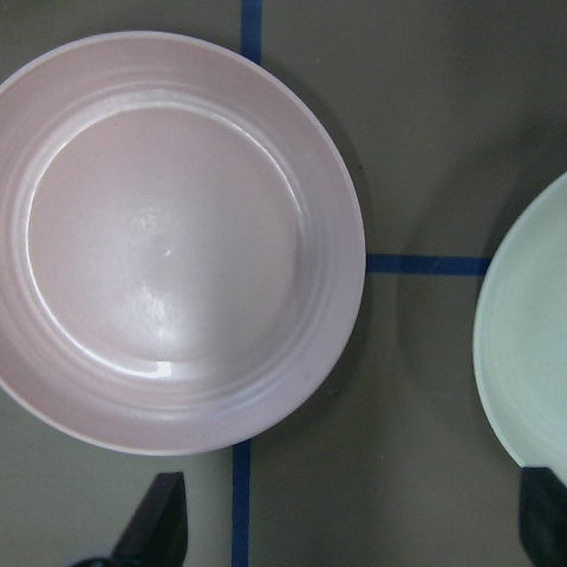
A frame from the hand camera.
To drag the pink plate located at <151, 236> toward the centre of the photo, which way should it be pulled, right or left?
right

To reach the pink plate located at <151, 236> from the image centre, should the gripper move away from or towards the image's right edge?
away from

